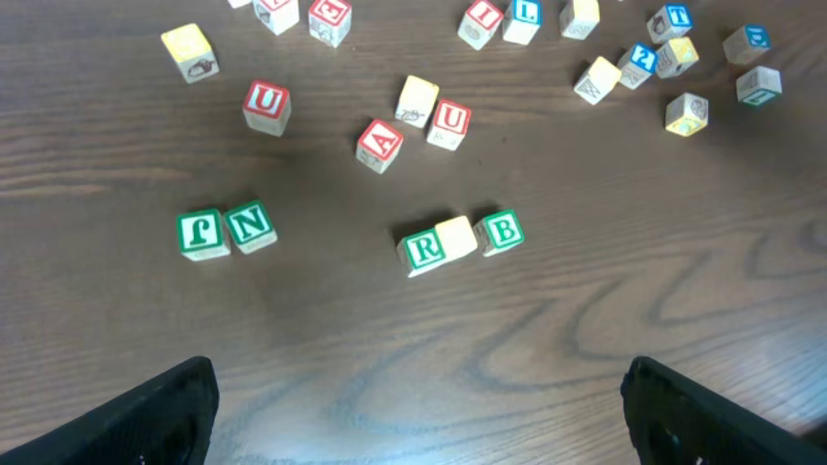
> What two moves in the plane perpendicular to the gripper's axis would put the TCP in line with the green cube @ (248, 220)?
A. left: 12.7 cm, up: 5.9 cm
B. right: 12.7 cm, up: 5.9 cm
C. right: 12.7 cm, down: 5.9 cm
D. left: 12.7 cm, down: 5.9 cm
D
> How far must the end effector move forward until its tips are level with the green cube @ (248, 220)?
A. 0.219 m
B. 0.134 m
A
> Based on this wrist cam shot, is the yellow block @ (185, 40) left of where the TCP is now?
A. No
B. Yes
B
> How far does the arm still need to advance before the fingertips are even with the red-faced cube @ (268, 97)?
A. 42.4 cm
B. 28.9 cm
B
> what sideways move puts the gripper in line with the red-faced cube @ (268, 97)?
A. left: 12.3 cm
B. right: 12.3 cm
A
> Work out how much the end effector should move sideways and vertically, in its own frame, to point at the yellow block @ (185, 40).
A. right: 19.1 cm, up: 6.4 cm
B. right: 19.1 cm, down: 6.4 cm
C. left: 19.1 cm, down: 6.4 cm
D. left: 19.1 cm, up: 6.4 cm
D
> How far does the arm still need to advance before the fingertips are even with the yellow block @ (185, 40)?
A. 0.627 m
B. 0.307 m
B
